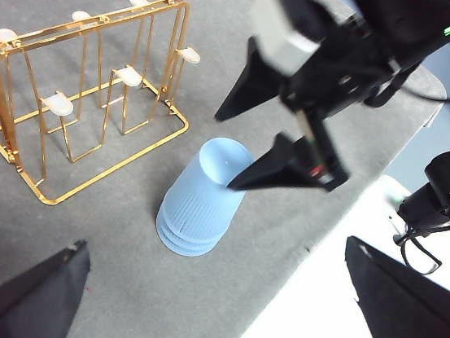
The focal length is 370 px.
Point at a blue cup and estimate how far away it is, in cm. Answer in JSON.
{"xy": [198, 208], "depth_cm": 37.5}
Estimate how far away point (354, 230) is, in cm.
54.7
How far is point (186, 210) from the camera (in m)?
0.39
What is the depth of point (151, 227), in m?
0.45
